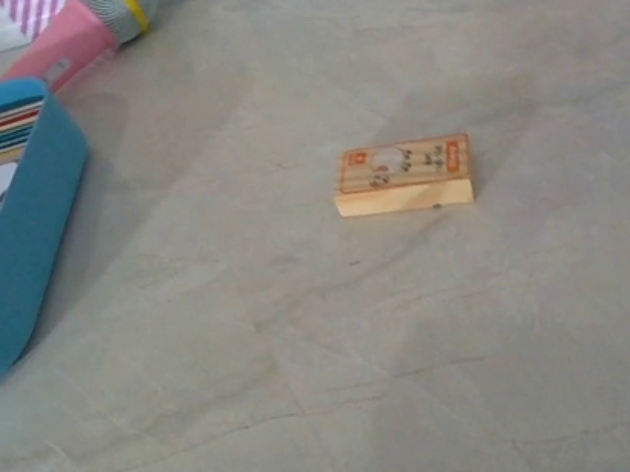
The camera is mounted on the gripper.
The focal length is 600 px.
<question>Depth reading at the spot at pixel (198, 32)?
[A] 42.7 cm
[B] 15.4 cm
[C] 25.6 cm</question>
<answer>A</answer>
<question>In terms of depth, which comes first from the camera: the spot at pixel (570, 423) or the spot at pixel (448, 310)?
[A] the spot at pixel (448, 310)
[B] the spot at pixel (570, 423)</question>
<answer>B</answer>
<question>How far from the spot at pixel (483, 431) is the spot at pixel (570, 423)?
[A] 1.6 cm
[B] 2.8 cm</question>
<answer>B</answer>
<question>In three-dimensional space, how far apart are the spot at pixel (472, 242) and the spot at pixel (198, 32)?
[A] 27.0 cm
[B] 14.1 cm
[C] 51.5 cm
[D] 7.4 cm</question>
<answer>A</answer>
<question>How much larger is the depth of the spot at pixel (0, 186) than that of the spot at pixel (308, 394)?
[A] 5.1 cm
[B] 9.6 cm</question>
<answer>B</answer>
<question>Tell which is farther away: the spot at pixel (472, 242) or the spot at pixel (483, 431).
[A] the spot at pixel (472, 242)
[B] the spot at pixel (483, 431)</question>
<answer>A</answer>
